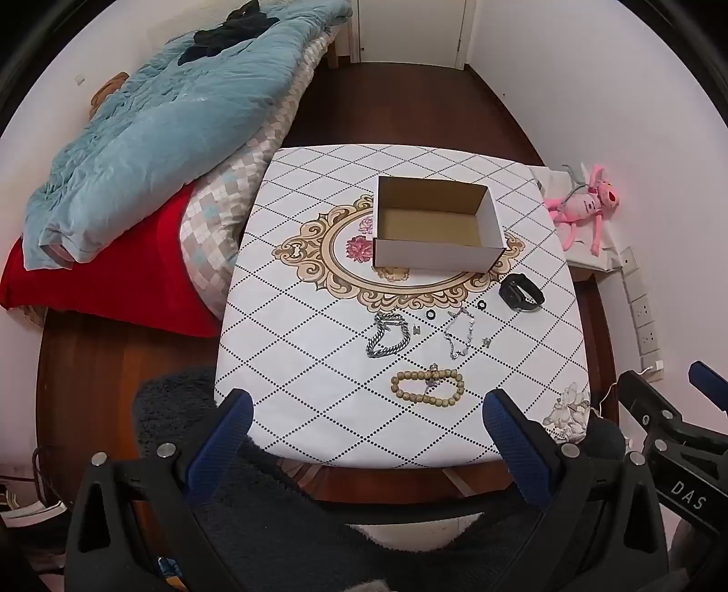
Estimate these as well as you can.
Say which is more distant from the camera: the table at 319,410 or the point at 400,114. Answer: the point at 400,114
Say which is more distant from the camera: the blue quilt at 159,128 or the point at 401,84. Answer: the point at 401,84
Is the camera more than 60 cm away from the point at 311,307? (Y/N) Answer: N
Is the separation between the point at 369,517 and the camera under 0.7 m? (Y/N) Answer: Y
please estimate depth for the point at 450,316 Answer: 37.1 cm
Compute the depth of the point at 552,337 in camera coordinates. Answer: 35.6 cm
